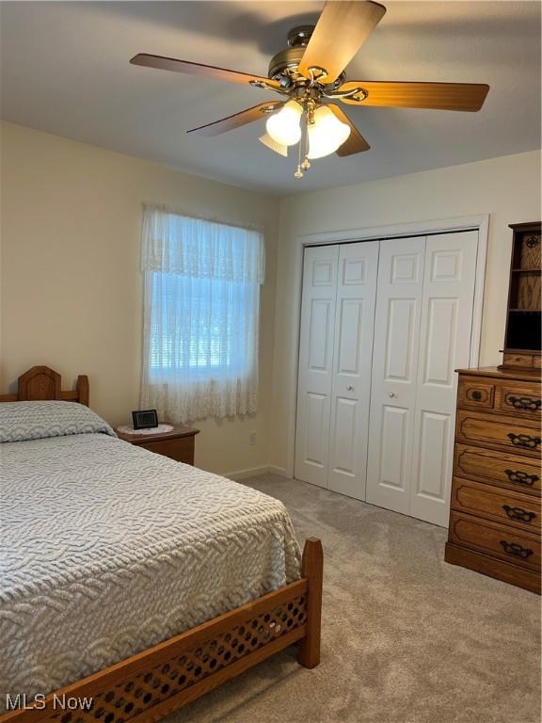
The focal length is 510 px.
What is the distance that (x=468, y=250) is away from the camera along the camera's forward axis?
10.9 feet

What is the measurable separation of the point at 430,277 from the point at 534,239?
2.34 ft

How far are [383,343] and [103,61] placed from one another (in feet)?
8.30

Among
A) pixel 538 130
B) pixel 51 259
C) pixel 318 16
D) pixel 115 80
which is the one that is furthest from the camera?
pixel 51 259

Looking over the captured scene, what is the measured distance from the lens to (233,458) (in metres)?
4.29

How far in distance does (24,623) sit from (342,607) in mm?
1564

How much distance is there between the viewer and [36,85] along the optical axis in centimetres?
236

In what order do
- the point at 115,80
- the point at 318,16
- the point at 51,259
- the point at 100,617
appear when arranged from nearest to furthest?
the point at 100,617
the point at 318,16
the point at 115,80
the point at 51,259

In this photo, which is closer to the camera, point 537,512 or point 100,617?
point 100,617

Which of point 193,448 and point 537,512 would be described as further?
point 193,448

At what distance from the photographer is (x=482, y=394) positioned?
2762mm

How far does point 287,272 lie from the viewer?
4.39m

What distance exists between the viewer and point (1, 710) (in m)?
1.26

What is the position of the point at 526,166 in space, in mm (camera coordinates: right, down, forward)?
(1528, -1168, 3039)

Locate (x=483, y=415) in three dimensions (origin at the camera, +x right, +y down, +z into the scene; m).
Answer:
(1.15, 0.29, 2.76)

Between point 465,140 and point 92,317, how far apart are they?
252cm

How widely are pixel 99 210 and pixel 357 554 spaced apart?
2708mm

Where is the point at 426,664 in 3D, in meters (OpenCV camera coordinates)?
(0.63, 1.22, 2.04)

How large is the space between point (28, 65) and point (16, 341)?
1.51 m

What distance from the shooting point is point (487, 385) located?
2.74 metres

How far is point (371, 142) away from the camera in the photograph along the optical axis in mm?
2910

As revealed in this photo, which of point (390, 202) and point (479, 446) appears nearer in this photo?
point (479, 446)

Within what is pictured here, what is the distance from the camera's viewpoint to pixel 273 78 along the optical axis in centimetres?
183
